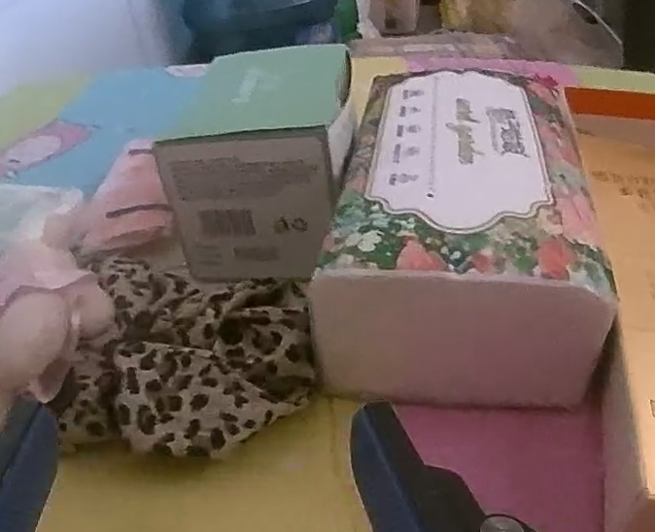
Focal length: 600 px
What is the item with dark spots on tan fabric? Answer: It is a crumpled leopard-print cloth.
Quick one: depth of the surface at x=330, y=67? Report lengths in meters. A rough figure will do. Use a full sentence. Answer: The surface at x=330, y=67 appears at a camera distance of 0.24m.
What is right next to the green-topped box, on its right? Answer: A box with a floral pattern
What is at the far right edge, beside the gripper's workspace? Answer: It is an orange-tan box or tray, only partly in view.
